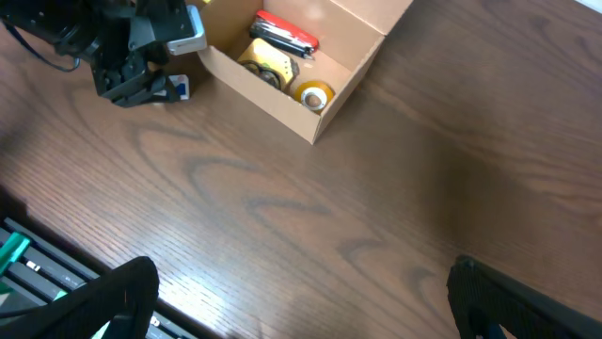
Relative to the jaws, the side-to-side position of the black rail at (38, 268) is 0.307 meters to the left.
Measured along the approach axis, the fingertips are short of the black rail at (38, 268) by 0.200 meters.
